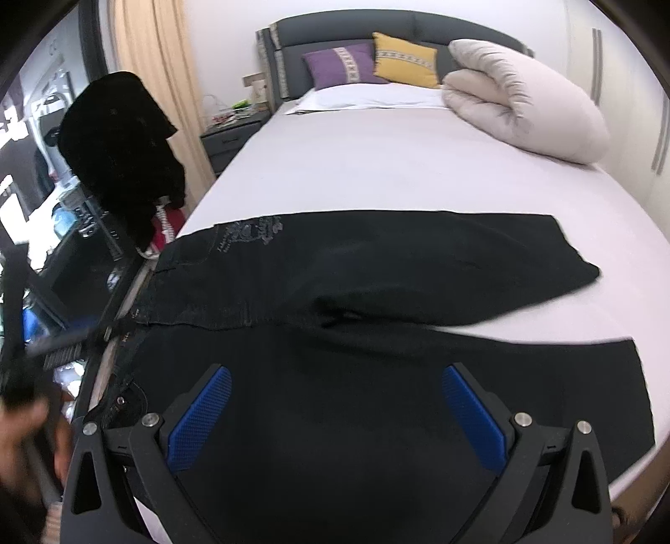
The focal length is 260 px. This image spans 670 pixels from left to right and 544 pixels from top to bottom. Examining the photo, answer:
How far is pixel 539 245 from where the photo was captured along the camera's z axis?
1.018ft

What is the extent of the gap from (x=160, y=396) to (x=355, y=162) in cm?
60.4

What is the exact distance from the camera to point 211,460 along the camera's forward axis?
17.2cm

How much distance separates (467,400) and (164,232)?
1.430 metres

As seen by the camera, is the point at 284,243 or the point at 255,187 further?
the point at 255,187

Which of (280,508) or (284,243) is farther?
(284,243)

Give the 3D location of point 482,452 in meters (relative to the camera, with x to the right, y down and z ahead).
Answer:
(0.050, 0.055, 0.064)

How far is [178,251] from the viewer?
35.4 centimetres

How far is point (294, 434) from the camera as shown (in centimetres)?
18.9

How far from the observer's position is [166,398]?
8.28 inches

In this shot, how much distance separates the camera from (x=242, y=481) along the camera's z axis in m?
0.161

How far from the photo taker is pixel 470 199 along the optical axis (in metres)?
0.441

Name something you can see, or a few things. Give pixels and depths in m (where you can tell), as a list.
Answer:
- yellow cushion (404, 60)
- dark garment (122, 158)
- pants (377, 335): 0.239 m
- purple cushion (344, 65)
- back pocket (246, 237): 0.369 m
- rolled pale duvet (523, 108)

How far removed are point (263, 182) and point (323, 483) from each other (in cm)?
58.7

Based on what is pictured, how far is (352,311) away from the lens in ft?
0.827

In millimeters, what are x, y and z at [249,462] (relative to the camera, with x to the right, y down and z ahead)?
(-71, 144, 173)

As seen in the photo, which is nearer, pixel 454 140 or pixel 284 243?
pixel 284 243

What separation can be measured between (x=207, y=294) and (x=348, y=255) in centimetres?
18.4
